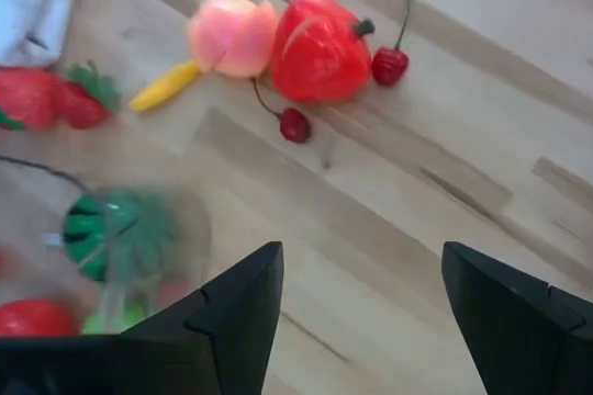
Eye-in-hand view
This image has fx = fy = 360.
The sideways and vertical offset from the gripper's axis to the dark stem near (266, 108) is 5.9 centimeters to the left and 2.7 centimeters up.
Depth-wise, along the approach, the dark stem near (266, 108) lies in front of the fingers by 14.6 centimeters.
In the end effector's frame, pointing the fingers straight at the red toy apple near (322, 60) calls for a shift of 2.0 centimeters to the left and 5.6 centimeters up.
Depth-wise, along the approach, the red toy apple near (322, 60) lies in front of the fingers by 11.1 centimeters.
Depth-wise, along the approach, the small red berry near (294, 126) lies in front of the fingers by 13.4 centimeters.
